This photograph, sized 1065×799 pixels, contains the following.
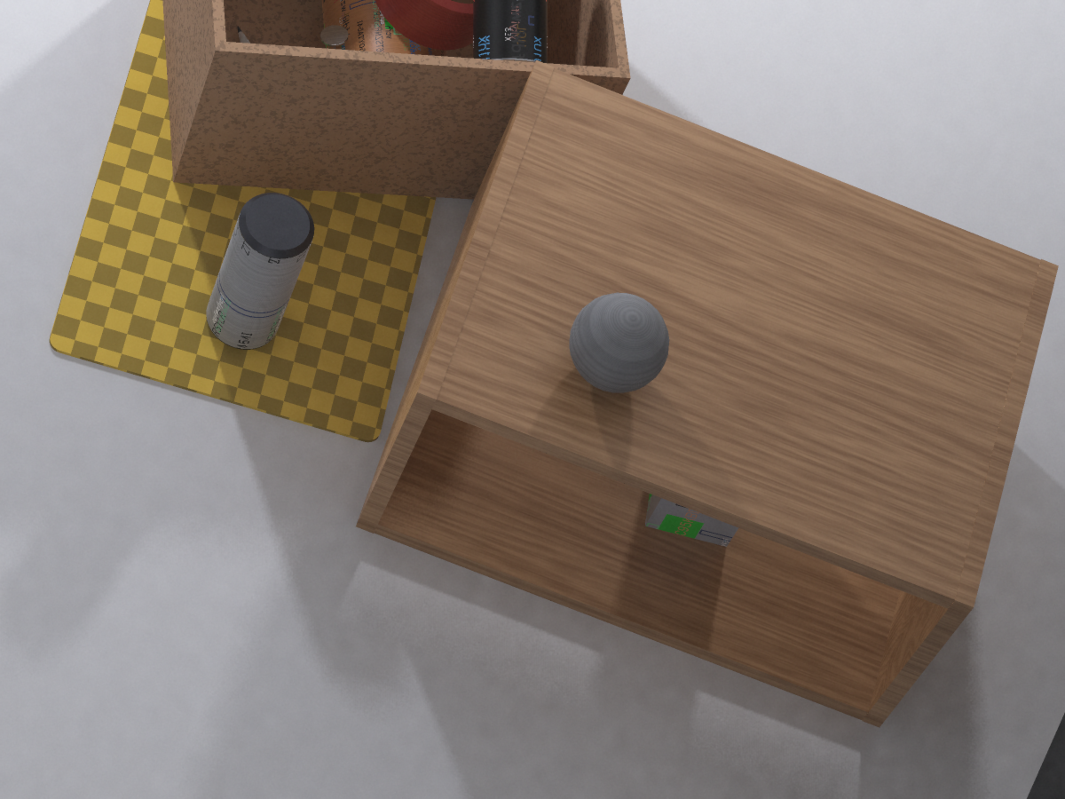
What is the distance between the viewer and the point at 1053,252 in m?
2.96

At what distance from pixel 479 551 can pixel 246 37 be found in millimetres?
448

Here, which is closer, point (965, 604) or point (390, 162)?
point (965, 604)

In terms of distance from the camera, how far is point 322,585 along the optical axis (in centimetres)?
265.1

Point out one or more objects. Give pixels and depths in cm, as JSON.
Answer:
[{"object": "can", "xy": [259, 270], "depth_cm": 263.1}, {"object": "coin", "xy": [334, 35], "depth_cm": 279.0}]

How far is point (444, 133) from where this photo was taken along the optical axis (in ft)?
9.05

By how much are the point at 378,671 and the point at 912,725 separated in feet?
1.28

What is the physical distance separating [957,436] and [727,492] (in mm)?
179

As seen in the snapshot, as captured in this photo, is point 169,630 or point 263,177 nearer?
point 169,630

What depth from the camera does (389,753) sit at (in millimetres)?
2601

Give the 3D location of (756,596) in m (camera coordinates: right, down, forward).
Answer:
(0.160, 0.140, 2.720)

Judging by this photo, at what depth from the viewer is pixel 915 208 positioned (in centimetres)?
294.5

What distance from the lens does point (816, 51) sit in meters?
3.00

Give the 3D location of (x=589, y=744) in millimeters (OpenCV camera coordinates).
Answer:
(40, 239, 2643)

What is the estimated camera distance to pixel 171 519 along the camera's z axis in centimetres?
264.7

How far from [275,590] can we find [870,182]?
61.3 cm

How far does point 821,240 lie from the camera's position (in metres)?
2.67
